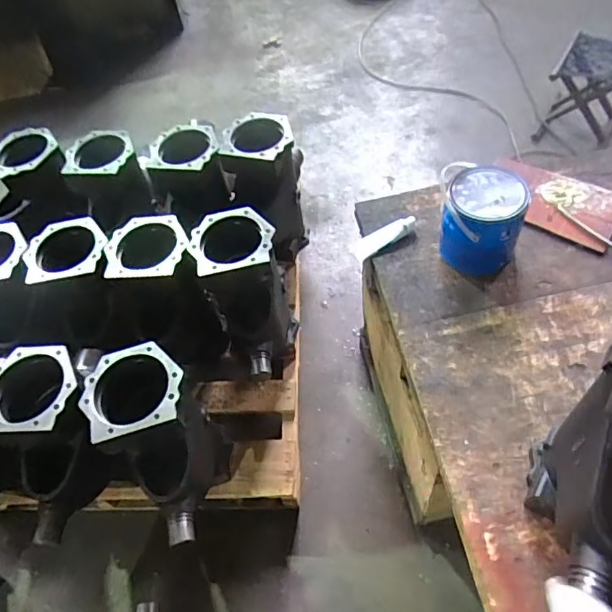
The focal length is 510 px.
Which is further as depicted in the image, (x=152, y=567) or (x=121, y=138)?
(x=121, y=138)

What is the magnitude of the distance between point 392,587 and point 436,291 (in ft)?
2.27

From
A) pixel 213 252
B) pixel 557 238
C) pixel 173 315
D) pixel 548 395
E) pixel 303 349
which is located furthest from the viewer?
pixel 303 349

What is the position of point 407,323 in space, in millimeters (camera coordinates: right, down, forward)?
(196, 34, 988)

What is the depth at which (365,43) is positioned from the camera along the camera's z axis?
2449 mm

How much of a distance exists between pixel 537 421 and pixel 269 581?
0.75 metres

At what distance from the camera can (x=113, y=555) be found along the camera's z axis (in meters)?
1.29

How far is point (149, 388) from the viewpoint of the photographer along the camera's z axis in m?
1.02

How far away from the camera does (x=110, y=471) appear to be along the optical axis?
1.13 m

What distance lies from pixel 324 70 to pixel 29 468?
2221 millimetres

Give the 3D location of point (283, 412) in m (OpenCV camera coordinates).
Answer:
(-0.058, 0.277, 1.329)

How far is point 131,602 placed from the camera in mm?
1250

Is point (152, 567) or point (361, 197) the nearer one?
point (152, 567)

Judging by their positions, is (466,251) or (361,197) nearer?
(466,251)

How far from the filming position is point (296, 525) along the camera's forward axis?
1.27m

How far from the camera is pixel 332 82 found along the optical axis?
2442 mm

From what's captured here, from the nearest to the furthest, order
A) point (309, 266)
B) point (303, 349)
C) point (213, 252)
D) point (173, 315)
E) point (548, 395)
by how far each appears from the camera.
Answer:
1. point (548, 395)
2. point (213, 252)
3. point (173, 315)
4. point (303, 349)
5. point (309, 266)

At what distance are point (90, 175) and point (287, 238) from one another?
0.58m

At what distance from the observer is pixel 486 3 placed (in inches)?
88.30

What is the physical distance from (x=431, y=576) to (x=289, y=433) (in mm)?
462

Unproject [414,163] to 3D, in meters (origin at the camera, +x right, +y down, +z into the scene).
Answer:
(0.408, -0.537, 1.922)

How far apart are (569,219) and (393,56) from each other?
1.56 meters

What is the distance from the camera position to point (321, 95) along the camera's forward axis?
240.1cm
